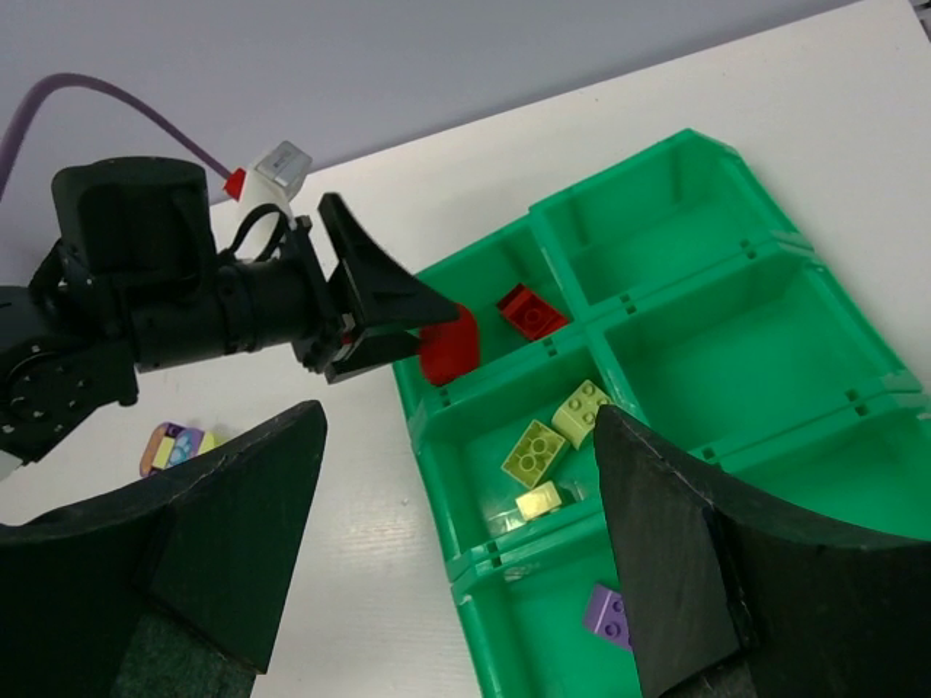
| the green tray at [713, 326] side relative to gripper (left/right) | right |
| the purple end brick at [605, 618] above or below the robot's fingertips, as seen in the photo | below |
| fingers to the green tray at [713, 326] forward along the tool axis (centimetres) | 21.7 |
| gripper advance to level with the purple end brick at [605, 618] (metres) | 0.025 |
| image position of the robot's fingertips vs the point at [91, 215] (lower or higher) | lower |
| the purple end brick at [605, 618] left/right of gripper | right |
